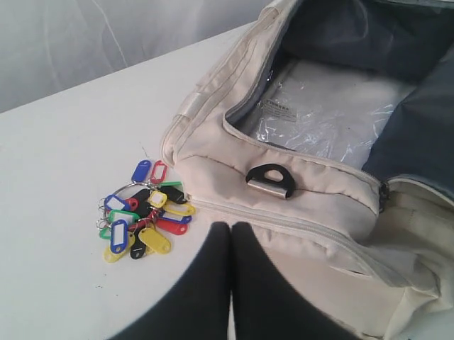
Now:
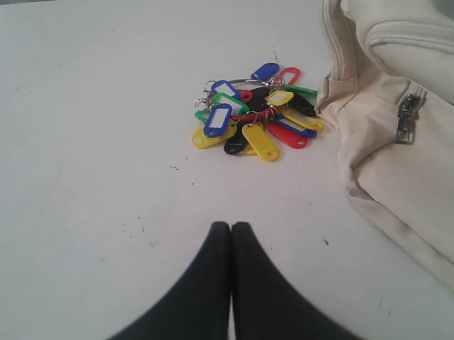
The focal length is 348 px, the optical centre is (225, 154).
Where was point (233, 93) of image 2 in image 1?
[123, 205]
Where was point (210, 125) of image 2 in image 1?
[114, 243]
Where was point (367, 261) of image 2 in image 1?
hidden
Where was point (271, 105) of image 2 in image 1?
[153, 208]
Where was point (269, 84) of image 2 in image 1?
[147, 184]
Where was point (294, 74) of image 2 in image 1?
[163, 167]
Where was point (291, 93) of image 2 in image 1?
[165, 195]
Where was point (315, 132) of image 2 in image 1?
[190, 216]
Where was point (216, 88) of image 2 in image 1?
[107, 203]
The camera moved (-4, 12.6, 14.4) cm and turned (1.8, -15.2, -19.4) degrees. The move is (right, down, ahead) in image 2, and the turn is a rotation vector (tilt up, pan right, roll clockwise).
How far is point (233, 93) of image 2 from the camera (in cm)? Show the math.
Match in image 1: (123, 205)
Lens distortion: small
With the camera's turn undone = (123, 205) rotated by (-1.8, 15.2, 19.4) degrees = (204, 193)
Parallax in y = 193 - 93 = 100 px
Pixels from centre = 193 - 154 = 39 px
Depth = (focal length * move down - pixels from centre * move ahead) / parallax = (348 * 12.6 - 39 * 14.4) / 100 = (4384.8 - 561.6) / 100 = 3823.2 / 100 = 38.2 cm
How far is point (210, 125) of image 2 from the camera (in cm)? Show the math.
Match in image 1: (114, 243)
Lens distortion: small
With the camera's turn undone = (114, 243) rotated by (-1.8, 15.2, 19.4) degrees = (184, 224)
Parallax in y = 224 - 125 = 99 px
Pixels from centre = 224 - 154 = 70 px
Depth = (focal length * move down - pixels from centre * move ahead) / parallax = (348 * 12.6 - 70 * 14.4) / 99 = (4384.8 - 1008) / 99 = 3376.8 / 99 = 34.1 cm
